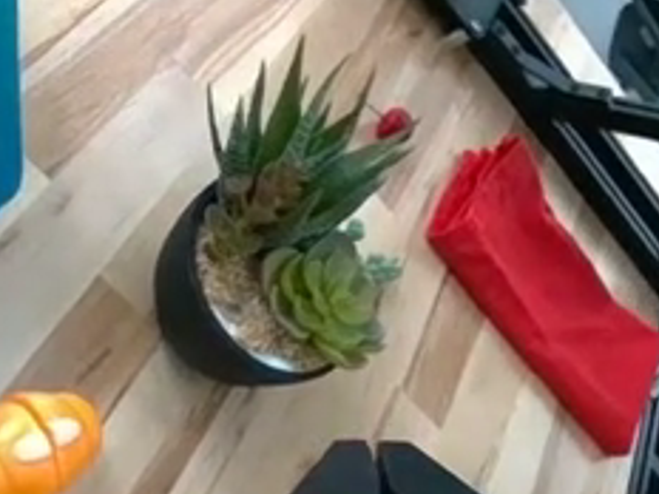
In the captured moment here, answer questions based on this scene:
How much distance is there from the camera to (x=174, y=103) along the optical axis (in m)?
0.501

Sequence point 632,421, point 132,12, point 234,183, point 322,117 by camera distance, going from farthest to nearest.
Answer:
1. point 632,421
2. point 132,12
3. point 322,117
4. point 234,183

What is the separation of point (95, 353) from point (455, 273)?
0.940 ft

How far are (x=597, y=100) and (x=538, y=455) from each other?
0.293 meters

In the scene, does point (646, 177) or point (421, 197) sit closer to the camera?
point (421, 197)

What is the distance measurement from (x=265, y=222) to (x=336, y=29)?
0.264 meters

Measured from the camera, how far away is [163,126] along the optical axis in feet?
1.609

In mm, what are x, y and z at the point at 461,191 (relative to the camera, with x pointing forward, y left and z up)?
(640, -90, 37)

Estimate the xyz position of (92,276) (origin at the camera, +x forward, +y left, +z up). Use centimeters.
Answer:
(42.5, 11.0, -1.4)

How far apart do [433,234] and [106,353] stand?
26.5cm

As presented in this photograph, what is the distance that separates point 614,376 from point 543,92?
0.756 ft

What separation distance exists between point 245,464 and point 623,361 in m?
0.369

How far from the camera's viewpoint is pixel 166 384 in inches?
17.04

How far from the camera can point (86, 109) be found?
1.508 ft

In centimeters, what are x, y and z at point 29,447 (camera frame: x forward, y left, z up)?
(34.1, 11.4, -7.6)

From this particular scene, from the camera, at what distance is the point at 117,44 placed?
0.489 m

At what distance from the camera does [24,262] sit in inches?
15.93

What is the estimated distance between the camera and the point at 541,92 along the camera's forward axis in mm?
748

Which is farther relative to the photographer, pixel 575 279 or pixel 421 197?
pixel 575 279

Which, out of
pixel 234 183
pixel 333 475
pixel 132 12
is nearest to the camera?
pixel 333 475

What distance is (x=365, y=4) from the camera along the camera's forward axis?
66.2 centimetres

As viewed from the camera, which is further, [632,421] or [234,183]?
[632,421]

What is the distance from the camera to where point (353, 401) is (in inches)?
20.25
